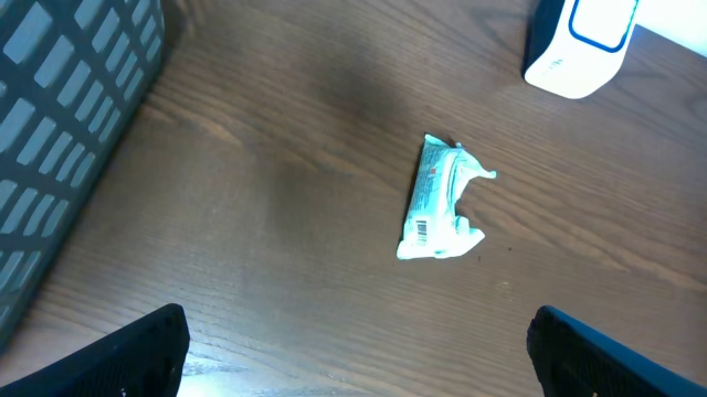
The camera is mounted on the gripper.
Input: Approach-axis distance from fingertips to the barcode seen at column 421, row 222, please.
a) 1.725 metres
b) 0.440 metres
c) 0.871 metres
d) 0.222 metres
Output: d
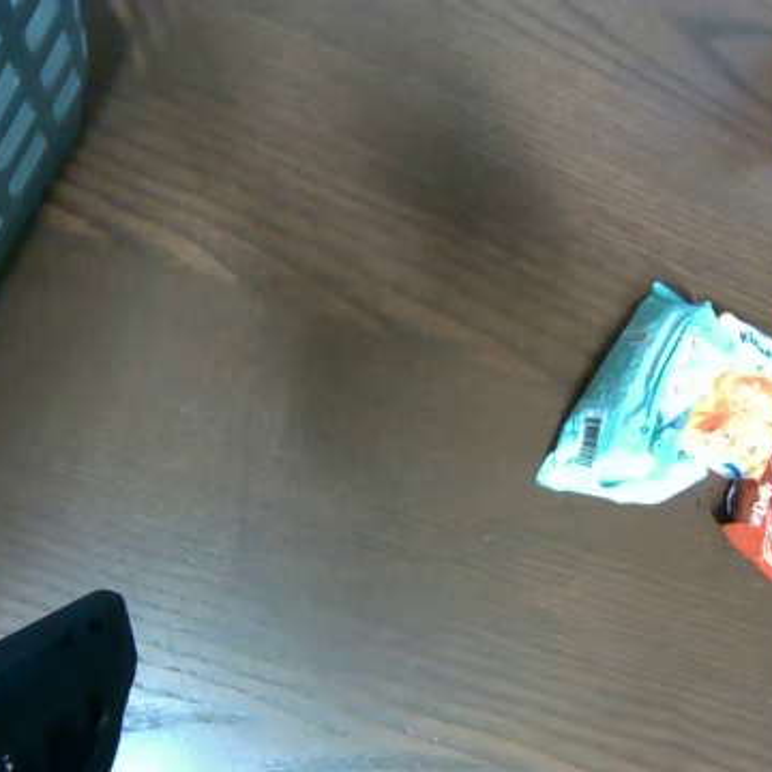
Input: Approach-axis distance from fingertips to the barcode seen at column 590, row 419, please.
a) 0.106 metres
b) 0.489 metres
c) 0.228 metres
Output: c
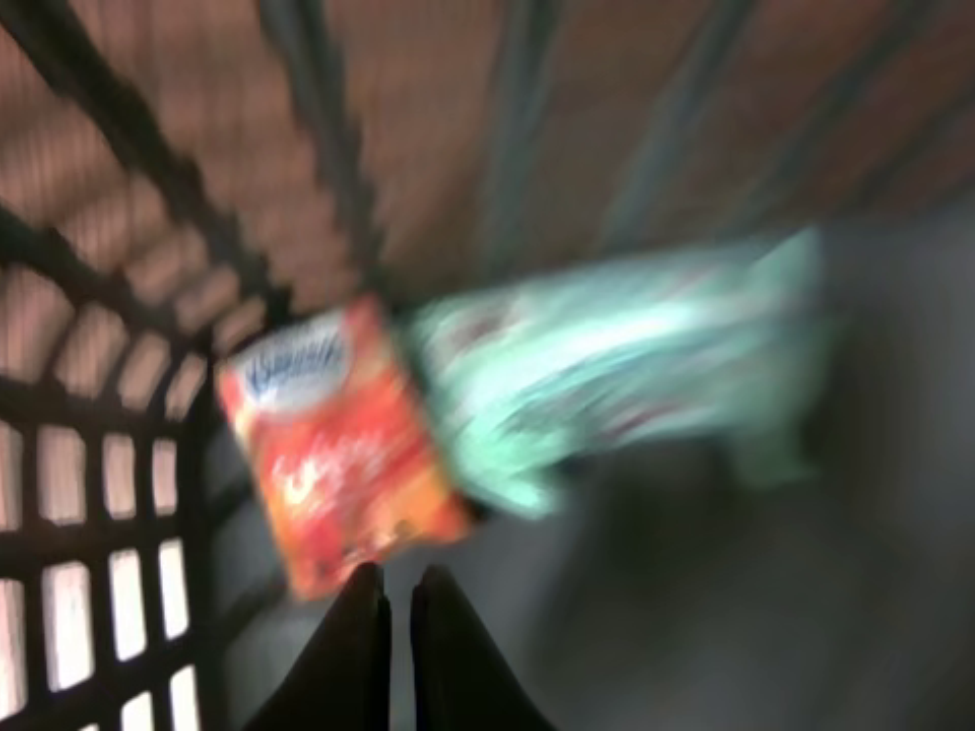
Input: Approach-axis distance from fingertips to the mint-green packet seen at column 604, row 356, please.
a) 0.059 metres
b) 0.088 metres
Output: b
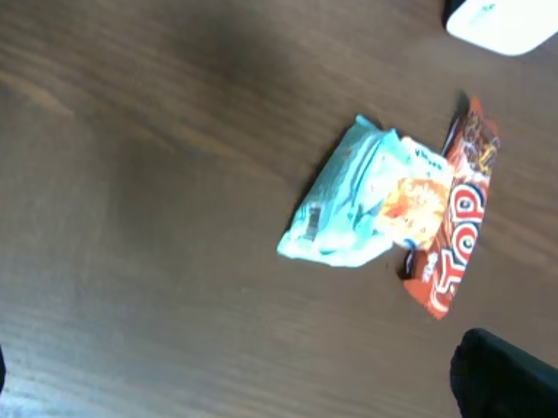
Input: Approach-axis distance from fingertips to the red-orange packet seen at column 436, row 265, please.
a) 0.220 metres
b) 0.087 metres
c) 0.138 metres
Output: a
